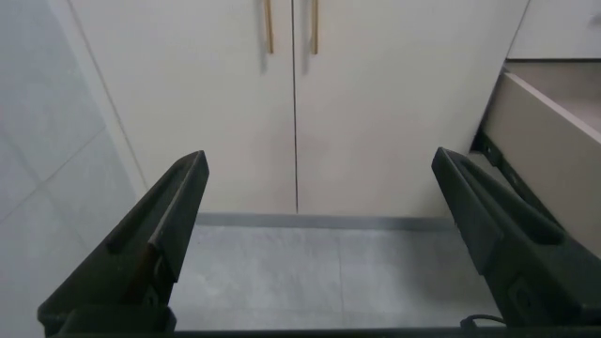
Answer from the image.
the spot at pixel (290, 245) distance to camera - 93.0 cm
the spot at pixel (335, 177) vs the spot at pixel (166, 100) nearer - the spot at pixel (166, 100)
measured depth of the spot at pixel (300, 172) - 76.7 cm
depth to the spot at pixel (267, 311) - 75.6 cm
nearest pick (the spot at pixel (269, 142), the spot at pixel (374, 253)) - the spot at pixel (269, 142)
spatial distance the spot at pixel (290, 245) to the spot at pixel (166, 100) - 53.8 cm
